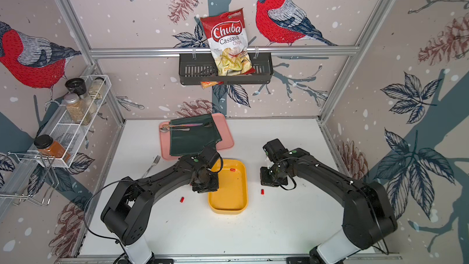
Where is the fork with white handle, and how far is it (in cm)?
(156, 161), 105.2 cm
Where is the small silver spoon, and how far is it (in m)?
(163, 129), 1.160 m
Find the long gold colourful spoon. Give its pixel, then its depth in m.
(165, 125), 1.196 m
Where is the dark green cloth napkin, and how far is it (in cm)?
(180, 141), 112.2 cm
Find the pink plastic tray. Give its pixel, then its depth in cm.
(226, 142), 111.1 cm
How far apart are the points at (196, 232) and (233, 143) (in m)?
0.469
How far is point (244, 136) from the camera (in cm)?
115.4
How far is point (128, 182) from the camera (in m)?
0.486
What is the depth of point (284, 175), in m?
0.724
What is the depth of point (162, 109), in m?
1.235
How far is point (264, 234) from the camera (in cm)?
82.8
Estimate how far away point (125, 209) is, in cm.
49.1
